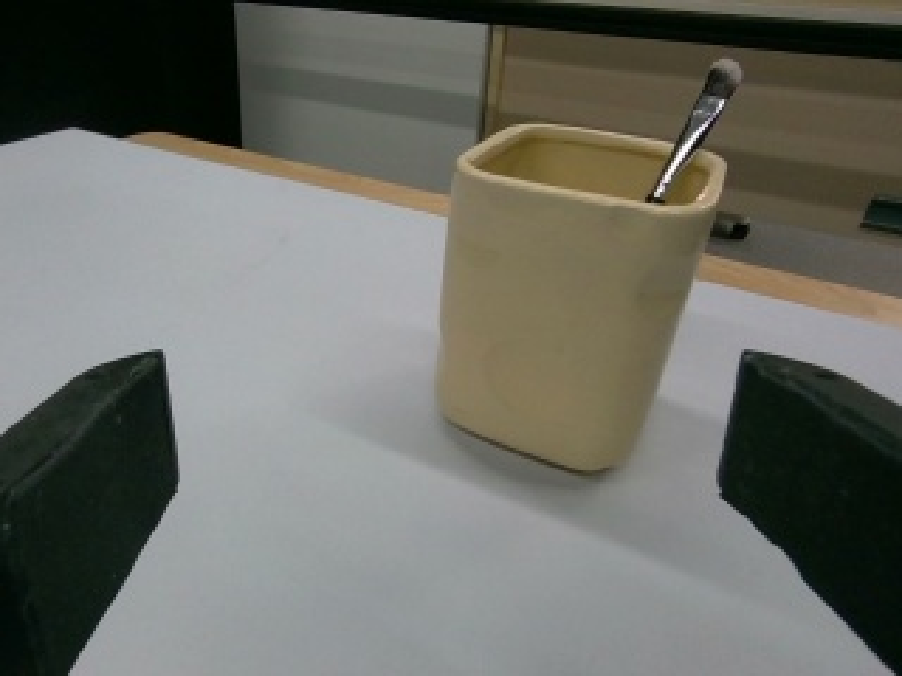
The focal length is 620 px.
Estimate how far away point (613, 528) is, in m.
0.211
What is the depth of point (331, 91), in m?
1.667
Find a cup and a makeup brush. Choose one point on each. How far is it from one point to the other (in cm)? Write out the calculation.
Cup: at (570, 257), depth ≈ 18.6 cm
Makeup brush: at (725, 77), depth ≈ 21.5 cm
Difference in the image plane ≈ 9.3 cm
Depth difference = 21.5 − 18.6 = 2.9 cm
Total distance = √(difference in the image plane² + depth difference²) = √(9.3² + 2.9²) = 9.7 cm
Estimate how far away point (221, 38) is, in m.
1.481
